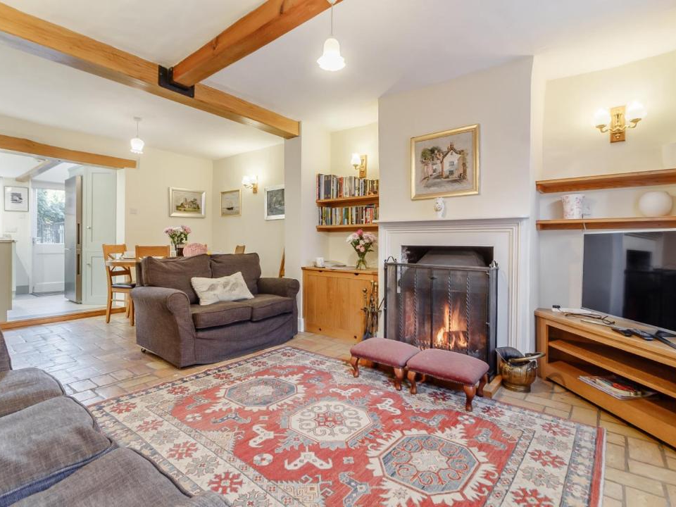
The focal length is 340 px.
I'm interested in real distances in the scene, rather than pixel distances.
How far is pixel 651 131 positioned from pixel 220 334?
3842mm

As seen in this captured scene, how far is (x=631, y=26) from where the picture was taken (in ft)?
7.57

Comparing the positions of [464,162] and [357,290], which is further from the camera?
[357,290]

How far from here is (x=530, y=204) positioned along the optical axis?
2.75 meters

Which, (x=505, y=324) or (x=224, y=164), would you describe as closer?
(x=505, y=324)

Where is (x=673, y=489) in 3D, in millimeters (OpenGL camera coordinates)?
(1495, -1050, -1543)

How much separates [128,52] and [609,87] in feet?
12.8

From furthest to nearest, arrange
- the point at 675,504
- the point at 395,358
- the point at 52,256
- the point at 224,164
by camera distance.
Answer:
the point at 52,256 > the point at 224,164 > the point at 395,358 > the point at 675,504

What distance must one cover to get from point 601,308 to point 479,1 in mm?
2240

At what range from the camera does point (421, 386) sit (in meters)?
2.59

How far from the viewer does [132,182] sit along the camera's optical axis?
523 cm

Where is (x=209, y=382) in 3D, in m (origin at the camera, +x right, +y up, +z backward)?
(-0.99, -0.99, -2.60)

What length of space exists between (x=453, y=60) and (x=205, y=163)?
4.81 meters

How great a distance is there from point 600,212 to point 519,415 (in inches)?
71.7

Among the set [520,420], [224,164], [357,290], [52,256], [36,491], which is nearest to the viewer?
[36,491]

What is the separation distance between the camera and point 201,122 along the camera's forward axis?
433 centimetres

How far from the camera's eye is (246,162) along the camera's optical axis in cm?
571

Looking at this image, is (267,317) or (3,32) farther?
(267,317)

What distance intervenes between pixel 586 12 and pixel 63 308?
281 inches

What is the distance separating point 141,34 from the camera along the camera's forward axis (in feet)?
8.11

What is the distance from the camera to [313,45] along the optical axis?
2605mm

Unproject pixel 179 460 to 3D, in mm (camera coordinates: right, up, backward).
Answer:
(-774, -1012, -1647)

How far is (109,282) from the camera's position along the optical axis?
4.48 metres
